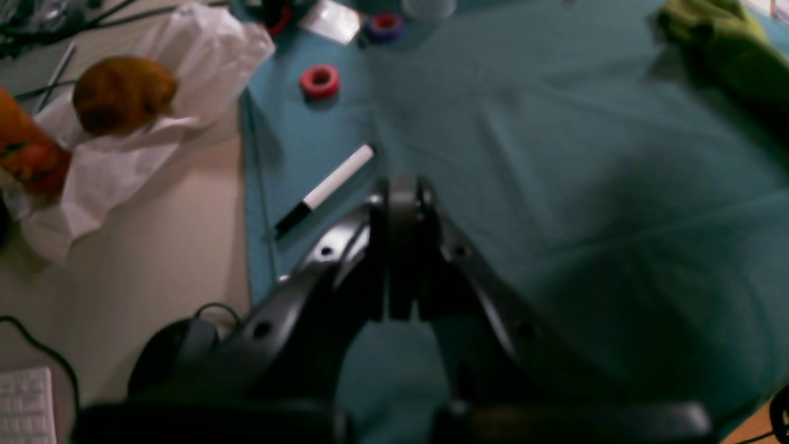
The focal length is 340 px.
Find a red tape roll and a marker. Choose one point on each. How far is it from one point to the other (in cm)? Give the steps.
Red tape roll: pixel (318, 81), depth ~ 45.2 cm
Marker: pixel (360, 158), depth ~ 38.4 cm
Gap across the image ~ 13.5 cm
Depth gap = 45.2 - 38.4 = 6.8 cm
Straight-line distance = sqrt(gap across the image**2 + depth gap**2) = sqrt(13.5**2 + 6.8**2) = 15.1 cm
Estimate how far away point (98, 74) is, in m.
0.345
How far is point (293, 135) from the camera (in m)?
0.412
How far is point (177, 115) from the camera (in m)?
0.385
